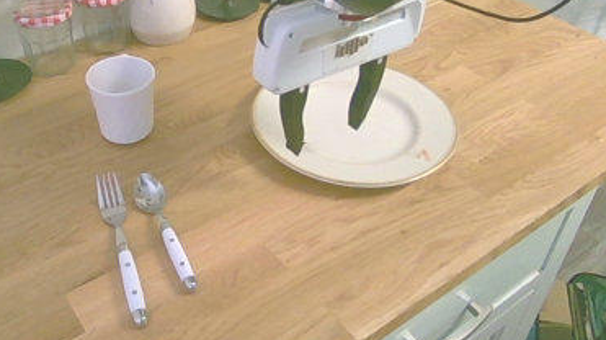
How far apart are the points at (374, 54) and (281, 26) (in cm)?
13.6
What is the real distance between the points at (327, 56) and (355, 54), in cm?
3.8
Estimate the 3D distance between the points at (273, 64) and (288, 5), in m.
0.06
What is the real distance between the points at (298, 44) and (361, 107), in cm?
15.6
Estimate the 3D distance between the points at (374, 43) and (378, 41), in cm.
0.4
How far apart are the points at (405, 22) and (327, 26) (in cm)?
11.0
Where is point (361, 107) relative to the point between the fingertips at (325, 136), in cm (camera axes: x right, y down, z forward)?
3.9, -3.3, -0.6
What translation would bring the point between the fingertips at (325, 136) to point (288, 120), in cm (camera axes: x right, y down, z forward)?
-4.7, -1.9, -4.4
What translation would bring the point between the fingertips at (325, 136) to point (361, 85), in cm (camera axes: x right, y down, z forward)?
3.7, -5.6, -1.7
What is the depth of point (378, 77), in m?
0.70
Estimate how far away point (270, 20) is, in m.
0.58
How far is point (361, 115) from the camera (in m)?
0.72
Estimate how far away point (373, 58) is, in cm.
66.6
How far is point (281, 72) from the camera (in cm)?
60.2
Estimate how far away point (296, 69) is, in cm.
61.1
